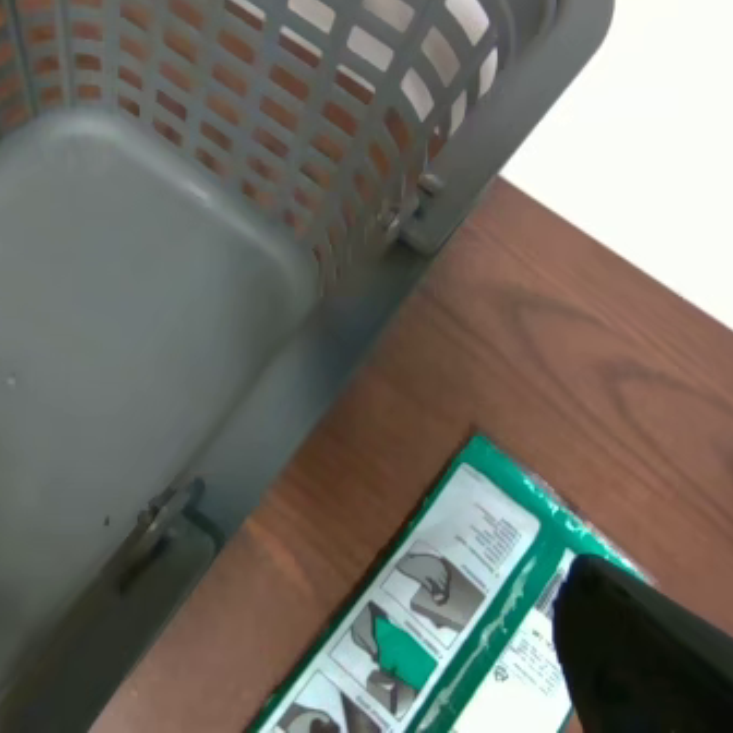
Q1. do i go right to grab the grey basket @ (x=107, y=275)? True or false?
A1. False

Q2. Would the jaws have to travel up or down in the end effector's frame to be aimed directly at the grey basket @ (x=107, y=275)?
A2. Move the gripper down.

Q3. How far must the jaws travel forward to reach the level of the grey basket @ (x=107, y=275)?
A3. Around 36.4 centimetres to go.

